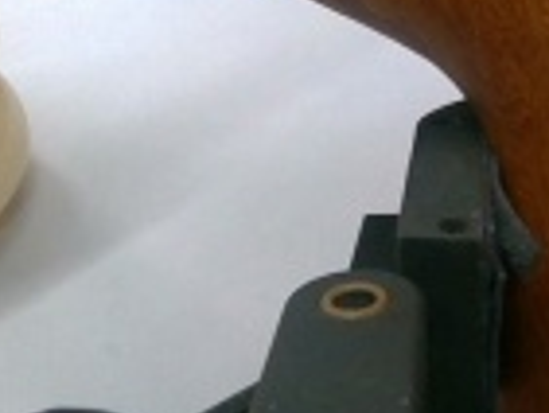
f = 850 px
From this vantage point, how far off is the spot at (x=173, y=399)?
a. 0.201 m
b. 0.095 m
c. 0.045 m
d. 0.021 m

a

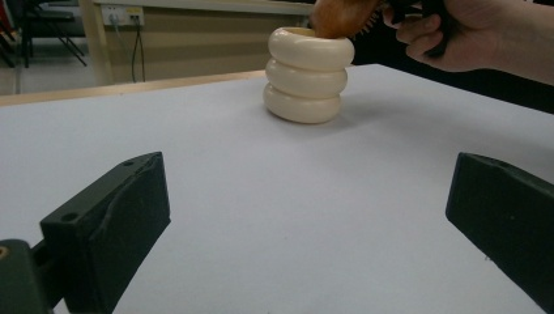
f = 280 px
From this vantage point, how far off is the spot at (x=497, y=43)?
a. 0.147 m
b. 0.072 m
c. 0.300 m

c

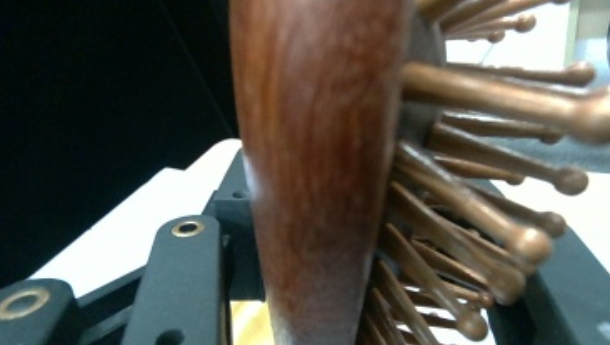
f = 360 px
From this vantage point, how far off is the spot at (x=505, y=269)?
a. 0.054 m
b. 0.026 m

a

